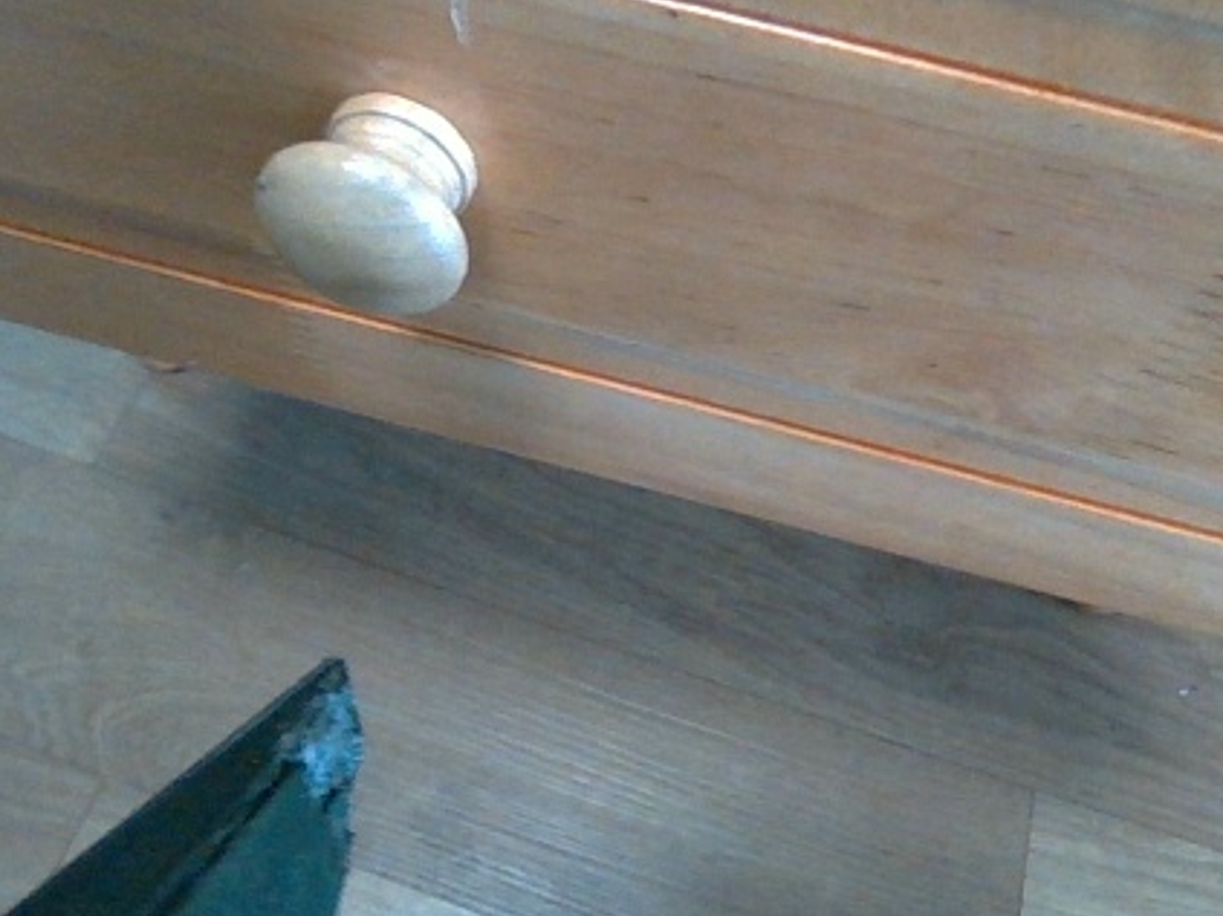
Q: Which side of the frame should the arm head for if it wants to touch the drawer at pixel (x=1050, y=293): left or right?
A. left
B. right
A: B
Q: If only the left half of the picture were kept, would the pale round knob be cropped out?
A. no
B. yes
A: A
